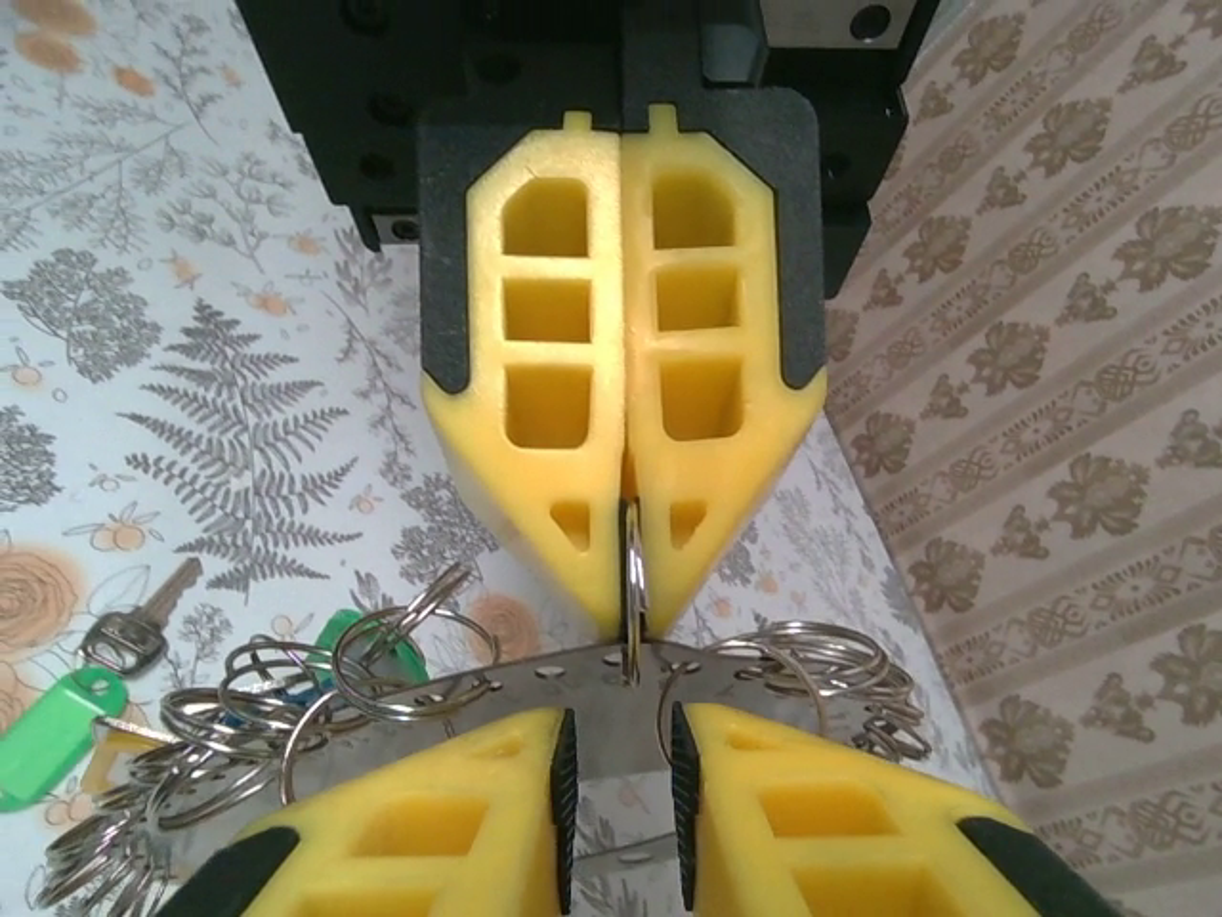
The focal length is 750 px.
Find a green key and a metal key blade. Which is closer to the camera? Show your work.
Green key: pixel (48, 740), depth ≈ 23.7 cm
Metal key blade: pixel (155, 612), depth ≈ 28.0 cm
Comparison: 23.7 < 28.0
Answer: green key
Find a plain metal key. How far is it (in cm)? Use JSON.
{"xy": [125, 640], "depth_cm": 26.7}
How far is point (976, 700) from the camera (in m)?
0.60
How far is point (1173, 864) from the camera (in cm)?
48.6
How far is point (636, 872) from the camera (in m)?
0.34
